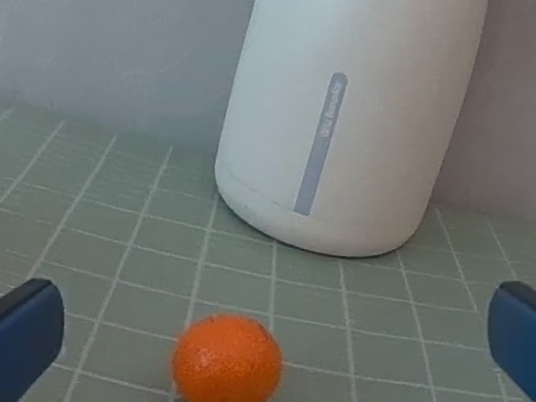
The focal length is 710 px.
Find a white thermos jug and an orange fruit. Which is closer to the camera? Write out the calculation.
White thermos jug: pixel (360, 45), depth ≈ 34.2 cm
Orange fruit: pixel (228, 362), depth ≈ 23.0 cm
Compare the depths: 23.0 < 34.2
Closer: orange fruit
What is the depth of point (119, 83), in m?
0.48
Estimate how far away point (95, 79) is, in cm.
48.1
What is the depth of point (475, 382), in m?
0.30
